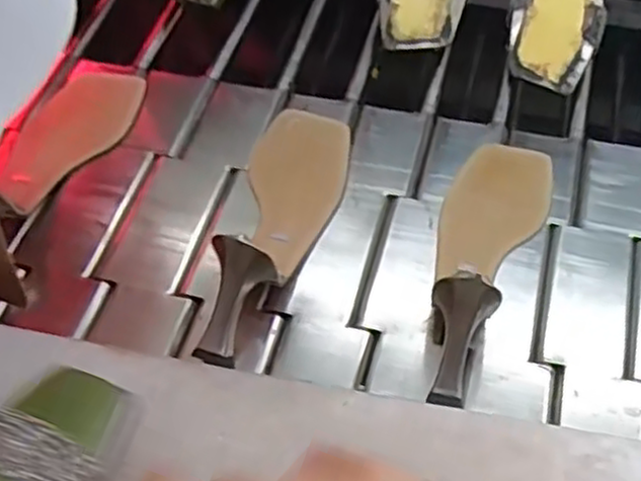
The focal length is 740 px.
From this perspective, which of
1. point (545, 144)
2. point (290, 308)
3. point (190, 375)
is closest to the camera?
point (190, 375)

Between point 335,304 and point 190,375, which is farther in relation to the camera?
point 335,304

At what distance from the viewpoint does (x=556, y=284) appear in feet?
1.731

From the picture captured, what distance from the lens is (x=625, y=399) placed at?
462mm

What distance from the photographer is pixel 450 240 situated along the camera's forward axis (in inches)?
21.77

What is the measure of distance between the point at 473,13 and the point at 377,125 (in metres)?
0.409

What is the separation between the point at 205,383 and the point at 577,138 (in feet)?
1.255

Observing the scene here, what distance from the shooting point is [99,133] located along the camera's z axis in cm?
64.1

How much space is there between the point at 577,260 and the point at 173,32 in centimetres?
41.1

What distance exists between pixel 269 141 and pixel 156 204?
0.106 m

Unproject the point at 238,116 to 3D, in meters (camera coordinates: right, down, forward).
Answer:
(-0.065, -0.099, 0.650)

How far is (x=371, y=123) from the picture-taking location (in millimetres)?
639

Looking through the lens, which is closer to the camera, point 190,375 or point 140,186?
point 190,375

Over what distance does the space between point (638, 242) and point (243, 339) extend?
1.003ft

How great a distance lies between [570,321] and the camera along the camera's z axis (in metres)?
0.505

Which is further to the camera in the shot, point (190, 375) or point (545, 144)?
point (545, 144)

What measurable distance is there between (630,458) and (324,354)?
21.0cm

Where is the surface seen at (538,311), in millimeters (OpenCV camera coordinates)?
(157, 51, 514)

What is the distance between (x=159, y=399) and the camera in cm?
41.4

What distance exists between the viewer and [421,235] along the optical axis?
1.838 feet

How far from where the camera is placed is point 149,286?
54.3 centimetres

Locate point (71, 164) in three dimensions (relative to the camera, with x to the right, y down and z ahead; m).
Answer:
(-0.192, -0.055, 0.618)

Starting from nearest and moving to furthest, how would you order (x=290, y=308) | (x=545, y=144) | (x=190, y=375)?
(x=190, y=375)
(x=290, y=308)
(x=545, y=144)
